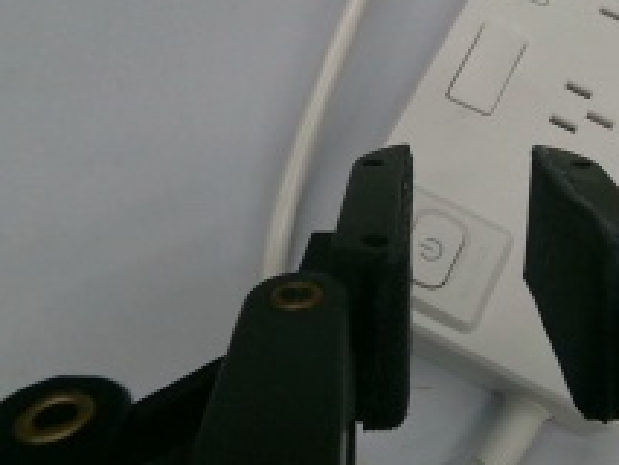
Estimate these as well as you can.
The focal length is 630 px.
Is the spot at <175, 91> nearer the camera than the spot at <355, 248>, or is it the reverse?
The spot at <355, 248>.
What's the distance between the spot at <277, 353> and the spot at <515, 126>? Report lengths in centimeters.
12.4 centimetres.
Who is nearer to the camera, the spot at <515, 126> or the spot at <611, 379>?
The spot at <611, 379>.
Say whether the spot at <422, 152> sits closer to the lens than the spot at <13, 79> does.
Yes.
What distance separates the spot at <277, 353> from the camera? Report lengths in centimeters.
6.7 centimetres.
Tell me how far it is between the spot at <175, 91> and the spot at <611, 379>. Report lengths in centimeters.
16.6 centimetres.
